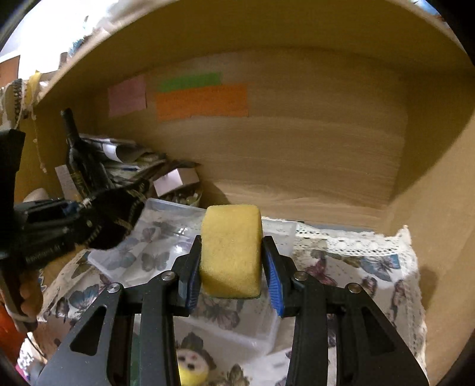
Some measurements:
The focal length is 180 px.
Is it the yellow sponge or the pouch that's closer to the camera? yellow sponge
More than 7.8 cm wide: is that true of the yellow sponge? no
